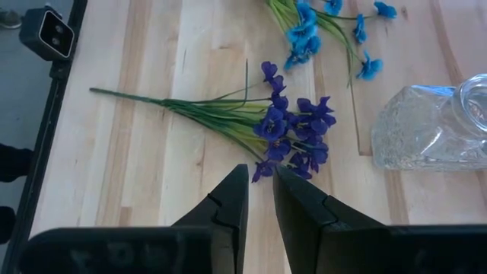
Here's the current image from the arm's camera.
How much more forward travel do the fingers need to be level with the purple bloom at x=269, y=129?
12.5cm

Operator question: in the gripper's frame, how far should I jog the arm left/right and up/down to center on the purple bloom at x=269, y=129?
1.5cm to the right, 2.1cm down

